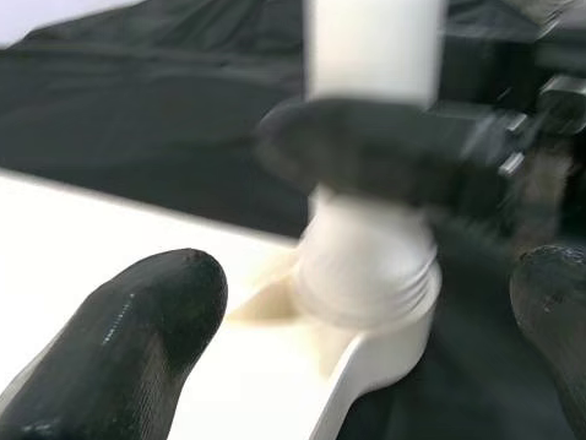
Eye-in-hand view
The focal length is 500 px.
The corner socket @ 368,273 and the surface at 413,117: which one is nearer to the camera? the surface at 413,117
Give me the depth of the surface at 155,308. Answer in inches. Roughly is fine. approximately 3 in
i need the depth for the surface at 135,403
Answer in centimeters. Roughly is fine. approximately 6 cm
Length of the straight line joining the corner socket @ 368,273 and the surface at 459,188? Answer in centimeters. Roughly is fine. approximately 7 cm
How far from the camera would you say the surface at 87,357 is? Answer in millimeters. approximately 63 mm
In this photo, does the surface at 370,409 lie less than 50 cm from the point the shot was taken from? yes
